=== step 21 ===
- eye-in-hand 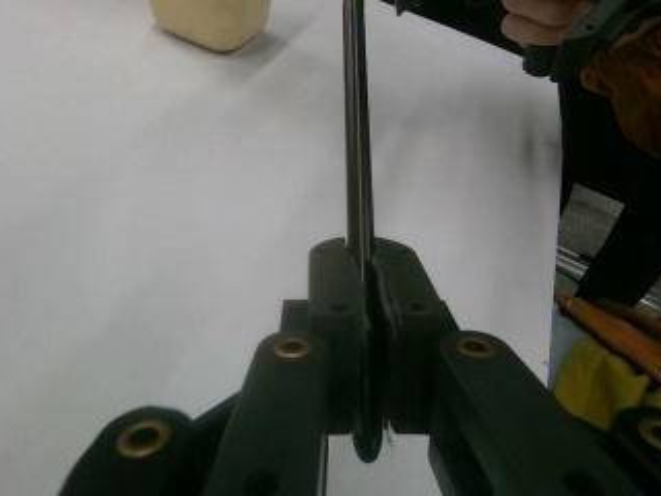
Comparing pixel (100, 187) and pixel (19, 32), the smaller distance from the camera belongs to pixel (100, 187).
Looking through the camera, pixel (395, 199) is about 303 mm away.
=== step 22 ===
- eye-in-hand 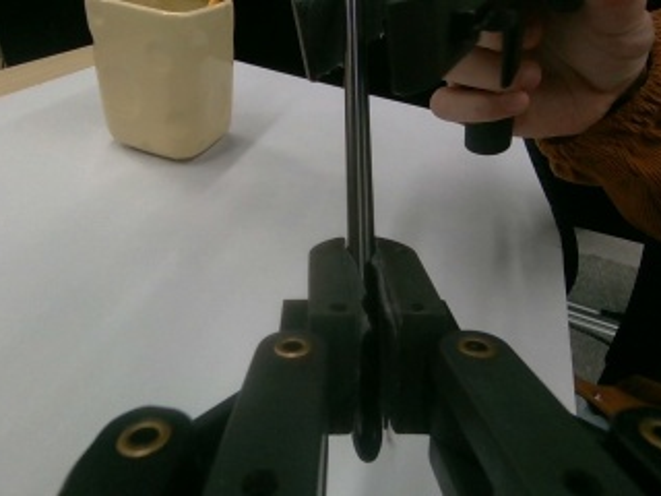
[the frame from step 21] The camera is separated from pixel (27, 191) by 231 mm.
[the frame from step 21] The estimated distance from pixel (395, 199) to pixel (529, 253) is 96 mm.
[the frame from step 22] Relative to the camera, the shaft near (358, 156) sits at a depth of 120 mm.
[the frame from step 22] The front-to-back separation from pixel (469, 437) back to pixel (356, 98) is 64 mm.
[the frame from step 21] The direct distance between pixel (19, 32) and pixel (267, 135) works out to 203 mm.
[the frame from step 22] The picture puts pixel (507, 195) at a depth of 395 mm.
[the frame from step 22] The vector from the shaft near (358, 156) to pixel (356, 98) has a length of 18 mm.
